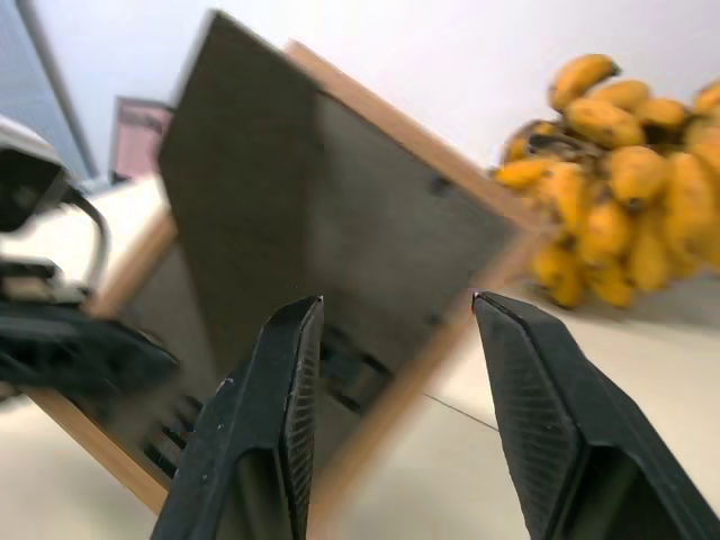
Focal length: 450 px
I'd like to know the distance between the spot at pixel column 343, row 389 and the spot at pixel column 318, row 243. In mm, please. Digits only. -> 57
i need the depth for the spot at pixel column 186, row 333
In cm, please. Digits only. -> 17.9
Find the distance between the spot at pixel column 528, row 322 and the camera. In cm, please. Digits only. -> 7.8
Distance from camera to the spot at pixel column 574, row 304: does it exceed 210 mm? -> yes
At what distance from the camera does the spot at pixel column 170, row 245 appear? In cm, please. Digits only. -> 18.1
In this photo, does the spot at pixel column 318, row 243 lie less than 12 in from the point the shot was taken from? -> yes
